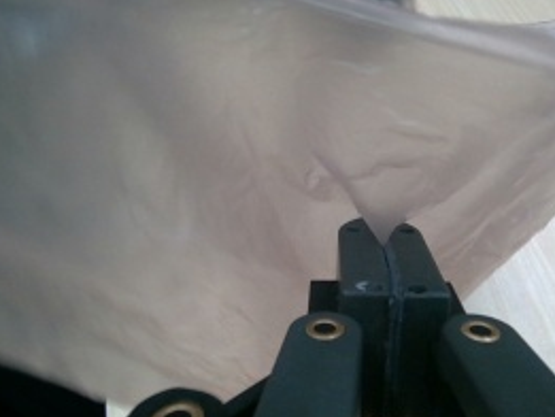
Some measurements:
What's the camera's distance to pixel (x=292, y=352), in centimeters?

About 6.5 cm.

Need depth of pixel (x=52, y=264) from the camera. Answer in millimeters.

It's 287 mm away.

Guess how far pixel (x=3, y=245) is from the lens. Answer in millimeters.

Approximately 287 mm.

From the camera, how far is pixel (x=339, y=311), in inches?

That's 3.1 in.

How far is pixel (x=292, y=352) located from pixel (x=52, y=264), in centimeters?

About 25.9 cm apart.

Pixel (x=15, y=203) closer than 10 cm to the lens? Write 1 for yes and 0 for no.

0

